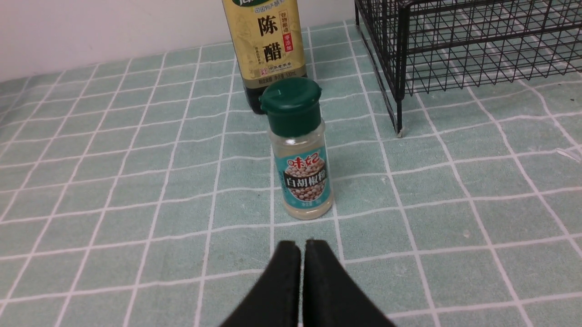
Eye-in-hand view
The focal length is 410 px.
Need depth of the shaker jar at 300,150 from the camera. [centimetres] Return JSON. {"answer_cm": 26.7}
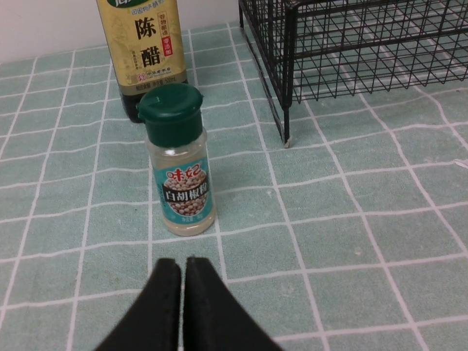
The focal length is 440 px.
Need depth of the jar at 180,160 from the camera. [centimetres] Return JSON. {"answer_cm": 26.7}
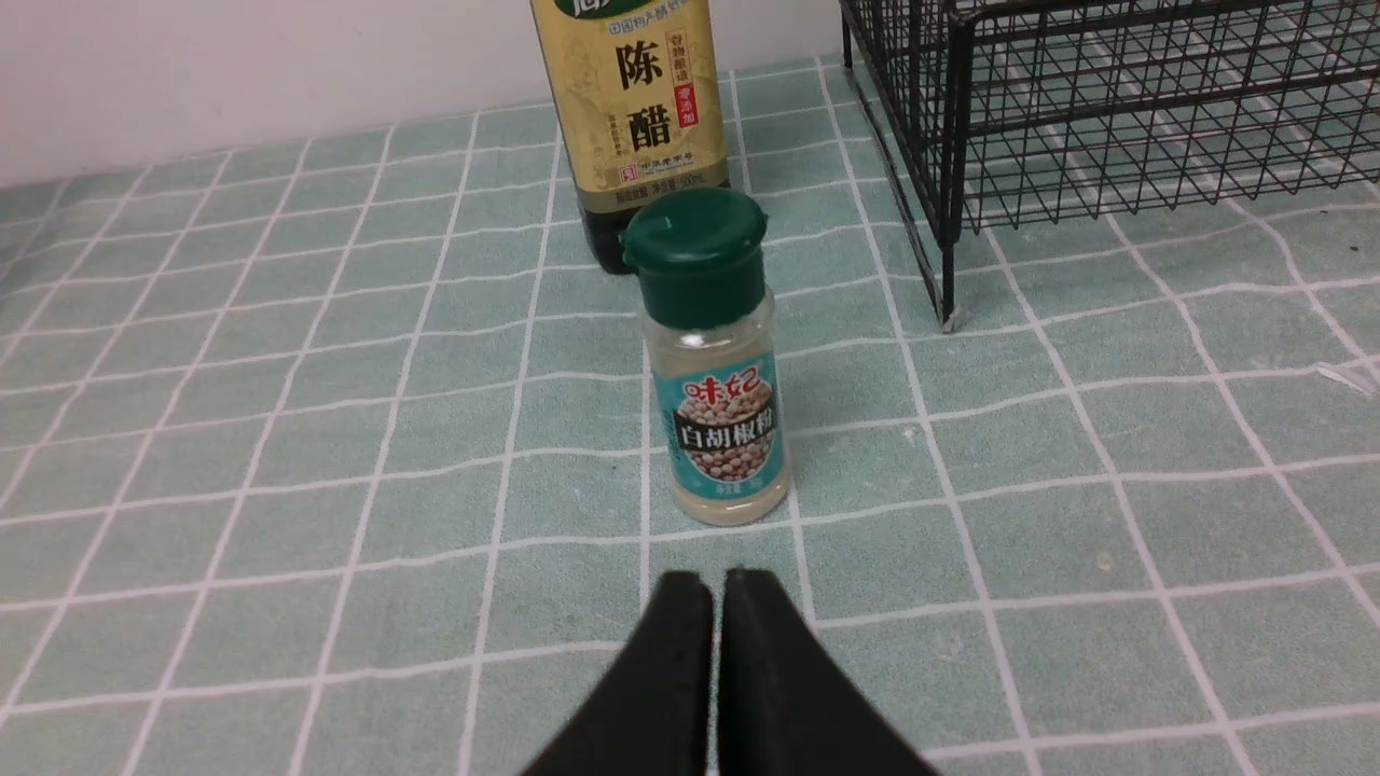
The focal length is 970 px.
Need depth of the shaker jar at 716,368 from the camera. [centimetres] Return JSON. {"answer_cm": 26.9}
